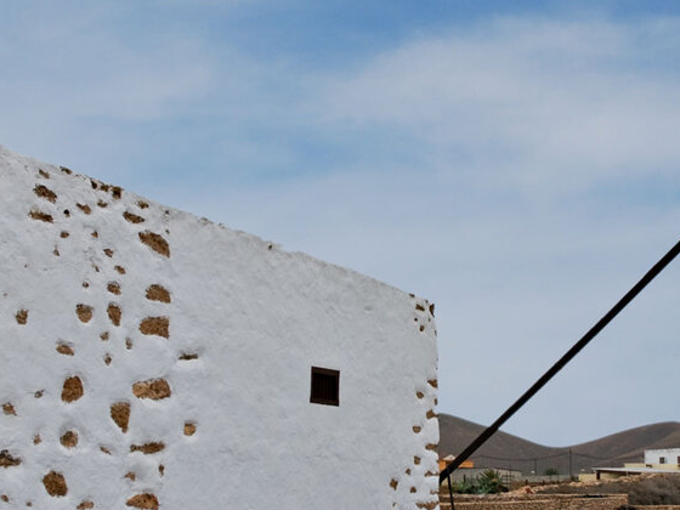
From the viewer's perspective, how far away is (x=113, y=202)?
286 inches

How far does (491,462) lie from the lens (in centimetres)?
5949

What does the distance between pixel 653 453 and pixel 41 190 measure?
2059 inches

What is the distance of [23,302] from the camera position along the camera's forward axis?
6508 mm

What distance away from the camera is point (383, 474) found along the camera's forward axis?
986 centimetres

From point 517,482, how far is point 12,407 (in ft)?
101

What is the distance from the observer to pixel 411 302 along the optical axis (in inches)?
414

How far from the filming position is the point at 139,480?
7.11 meters

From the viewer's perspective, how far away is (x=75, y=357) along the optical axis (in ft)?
22.3

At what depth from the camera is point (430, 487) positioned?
10.6 meters

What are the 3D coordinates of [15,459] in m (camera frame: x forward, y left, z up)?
(6.29, 1.78, -1.13)

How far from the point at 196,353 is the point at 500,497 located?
19225mm

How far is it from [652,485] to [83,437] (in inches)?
917

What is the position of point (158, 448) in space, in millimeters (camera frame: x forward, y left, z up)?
(7296, 1160, -1246)

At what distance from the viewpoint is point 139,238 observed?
741 centimetres

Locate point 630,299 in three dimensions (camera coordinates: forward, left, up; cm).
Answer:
(1734, -449, -69)
